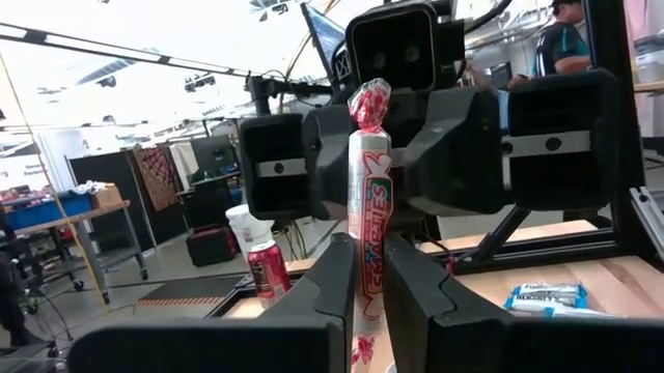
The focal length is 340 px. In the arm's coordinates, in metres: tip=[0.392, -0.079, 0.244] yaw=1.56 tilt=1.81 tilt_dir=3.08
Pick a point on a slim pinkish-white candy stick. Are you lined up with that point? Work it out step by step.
Slim pinkish-white candy stick: at (369, 197)
Going straight down, the gripper lands at: (365, 248)
Gap right in the image: about 0.004 m
Gap up in the image: about -0.003 m
Image right, in the arm's axes = (cos(yaw), sin(yaw)) = (cos(1.56), sin(1.56)) = (0.011, 1.000)
Image up, in the arm's axes = (-sin(yaw), cos(yaw)) = (-1.000, 0.011)
Move = gap right * image right + gap up * image up = 0.004 * (0.011, 1.000) + (-0.003) * (-1.000, 0.011) = (0.003, 0.004) m
Target = tip + move = (0.392, -0.079) + (0.003, 0.004) = (0.395, -0.075) m
Length of the move = sqrt(0.003^2 + 0.004^2) = 0.005 m
Lined up (within 0.02 m)? 0.005 < 0.02, so yes
